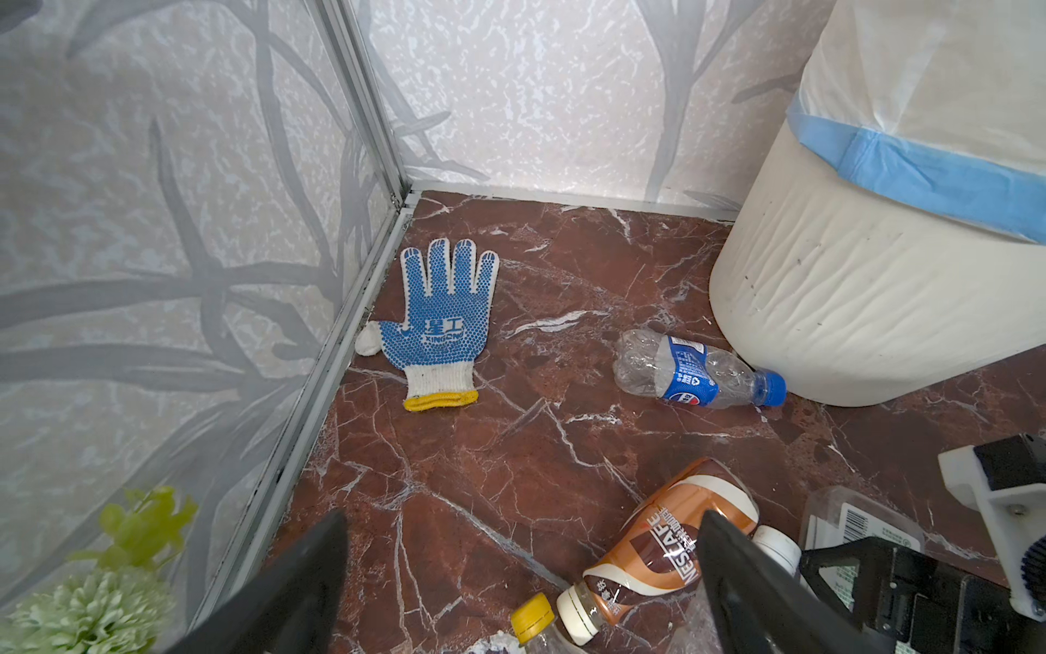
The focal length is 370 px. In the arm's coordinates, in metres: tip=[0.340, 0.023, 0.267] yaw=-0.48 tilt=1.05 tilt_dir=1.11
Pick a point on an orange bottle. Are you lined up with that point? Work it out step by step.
Orange bottle: pixel (648, 566)
Where the gripper would land if lowered vertically: (525, 572)
Offset right in the picture ≈ 0.090 m
Offset up in the picture ≈ 0.001 m
Picture right, in the arm's axes = (cos(yaw), sin(yaw)) = (cos(-0.48), sin(-0.48)) = (0.887, -0.462)
Picture up, in the arm's axes = (-sin(yaw), cos(yaw)) = (0.462, 0.887)
Move = offset right × picture right + offset up × picture up = 0.090 × (0.887, -0.462) + 0.001 × (0.462, 0.887) = (0.080, -0.041) m
Target = tip + move = (0.340, 0.023) + (0.080, -0.041) = (0.420, -0.018) m
Distance to move = √(0.080² + (-0.041)²) = 0.090 m
Lined up (within 0.02 m)? 0.090 ≥ 0.02, so no
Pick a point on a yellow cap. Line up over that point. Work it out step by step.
Yellow cap: pixel (531, 616)
Where the gripper would land if lowered vertically: (525, 572)
Offset right in the picture ≈ 0.004 m
Offset up in the picture ≈ -0.026 m
Picture right, in the arm's axes = (cos(yaw), sin(yaw)) = (cos(-0.48), sin(-0.48)) = (0.887, -0.462)
Picture up, in the arm's axes = (-sin(yaw), cos(yaw)) = (0.462, 0.887)
Move = offset right × picture right + offset up × picture up = 0.004 × (0.887, -0.462) + (-0.026) × (0.462, 0.887) = (-0.008, -0.025) m
Target = tip + move = (0.340, 0.023) + (-0.008, -0.025) = (0.332, -0.002) m
Distance to move = √((-0.008)² + (-0.025)²) = 0.026 m
Lined up already (within 0.02 m)? 0.026 ≥ 0.02, so no
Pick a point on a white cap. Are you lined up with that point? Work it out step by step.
White cap: pixel (768, 534)
Where the gripper would land if lowered vertically: (525, 572)
Offset right in the picture ≈ 0.186 m
Offset up in the picture ≈ 0.019 m
Picture right, in the arm's axes = (cos(yaw), sin(yaw)) = (cos(-0.48), sin(-0.48)) = (0.887, -0.462)
Picture up, in the arm's axes = (-sin(yaw), cos(yaw)) = (0.462, 0.887)
Move = offset right × picture right + offset up × picture up = 0.186 × (0.887, -0.462) + 0.019 × (0.462, 0.887) = (0.174, -0.069) m
Target = tip + move = (0.340, 0.023) + (0.174, -0.069) = (0.514, -0.046) m
Distance to move = √(0.174² + (-0.069)²) = 0.187 m
Lined up (within 0.02 m)? 0.187 ≥ 0.02, so no
